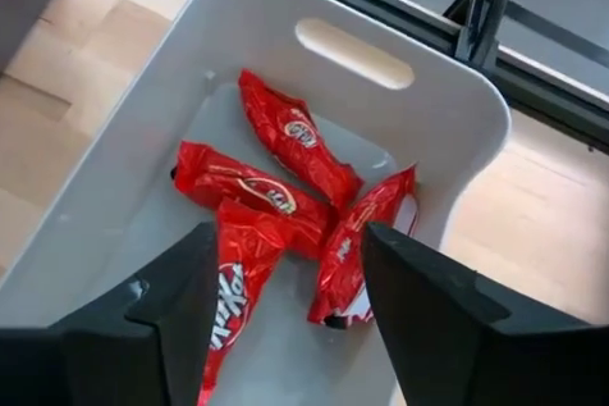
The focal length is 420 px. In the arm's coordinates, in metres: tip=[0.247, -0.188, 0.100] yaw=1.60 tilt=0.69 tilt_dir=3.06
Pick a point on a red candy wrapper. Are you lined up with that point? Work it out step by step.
Red candy wrapper: pixel (243, 281)
Spot straight below the gripper: (267, 273)
Error right in the image ≈ -0.011 m
Error up in the image ≈ -0.004 m
Image right, in the arm's axes = (cos(yaw), sin(yaw)) = (cos(1.60), sin(1.60)) = (-0.029, 1.000)
Image up, in the arm's axes = (-sin(yaw), cos(yaw)) = (-1.000, -0.029)
Move = error right × image right + error up × image up = -0.011 × (-0.029, 1.000) + (-0.004) × (-1.000, -0.029) = (0.004, -0.011) m
Target = tip + move = (0.247, -0.188) + (0.004, -0.011) = (0.251, -0.199) m
Distance to move = √(0.004² + (-0.011)²) = 0.012 m
Lined up (within 0.02 m)? 0.012 < 0.02, so yes
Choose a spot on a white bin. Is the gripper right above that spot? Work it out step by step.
White bin: pixel (366, 67)
Spot straight below the gripper: (267, 273)
Error right in the image ≈ 0.046 m
Error up in the image ≈ 0.095 m
Image right, in the arm's axes = (cos(yaw), sin(yaw)) = (cos(1.60), sin(1.60)) = (-0.029, 1.000)
Image up, in the arm's axes = (-sin(yaw), cos(yaw)) = (-1.000, -0.029)
Move = error right × image right + error up × image up = 0.046 × (-0.029, 1.000) + 0.095 × (-1.000, -0.029) = (-0.096, 0.043) m
Target = tip + move = (0.247, -0.188) + (-0.096, 0.043) = (0.151, -0.145) m
Distance to move = √((-0.096)² + 0.043²) = 0.105 m
Lined up (within 0.02 m)? 0.105 ≥ 0.02, so no
